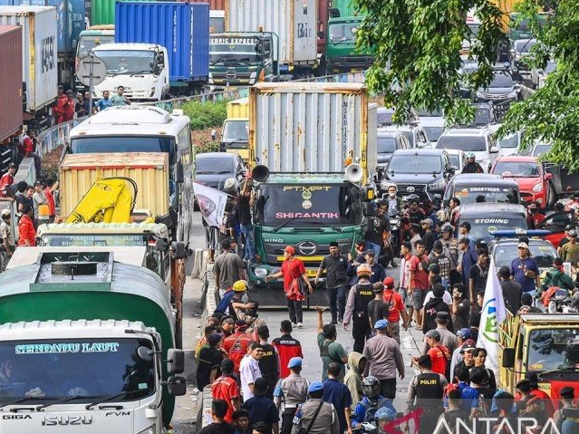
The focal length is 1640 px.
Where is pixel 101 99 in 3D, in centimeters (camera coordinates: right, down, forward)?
(-560, -350, 4875)

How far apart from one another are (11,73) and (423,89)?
2536 centimetres

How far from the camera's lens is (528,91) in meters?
61.6

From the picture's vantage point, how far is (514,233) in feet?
88.6

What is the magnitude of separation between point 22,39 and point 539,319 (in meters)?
31.8

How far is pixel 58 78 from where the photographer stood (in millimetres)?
60495

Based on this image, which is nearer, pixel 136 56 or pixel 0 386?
pixel 0 386

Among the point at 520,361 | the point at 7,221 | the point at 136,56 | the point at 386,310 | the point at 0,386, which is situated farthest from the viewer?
the point at 136,56

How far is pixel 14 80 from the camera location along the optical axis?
145 feet

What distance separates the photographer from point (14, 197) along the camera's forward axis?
32.6 metres

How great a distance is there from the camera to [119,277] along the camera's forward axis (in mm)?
16555

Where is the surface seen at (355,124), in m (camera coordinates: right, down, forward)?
(1.23, -1.72, 30.52)

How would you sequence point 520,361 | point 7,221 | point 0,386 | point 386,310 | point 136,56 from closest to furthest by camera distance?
point 0,386, point 520,361, point 386,310, point 7,221, point 136,56

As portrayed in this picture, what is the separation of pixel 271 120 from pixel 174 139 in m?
1.84

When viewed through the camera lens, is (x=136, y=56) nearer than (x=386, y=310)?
No

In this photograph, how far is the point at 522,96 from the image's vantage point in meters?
62.9

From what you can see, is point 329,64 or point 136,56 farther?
point 329,64

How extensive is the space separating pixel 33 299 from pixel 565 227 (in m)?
15.5

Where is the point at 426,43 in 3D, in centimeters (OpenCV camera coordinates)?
(169, -215, 2031)

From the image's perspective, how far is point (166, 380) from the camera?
1497 cm

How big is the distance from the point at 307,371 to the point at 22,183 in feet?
40.5

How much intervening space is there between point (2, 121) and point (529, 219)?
1493cm

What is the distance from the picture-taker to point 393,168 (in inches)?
1512
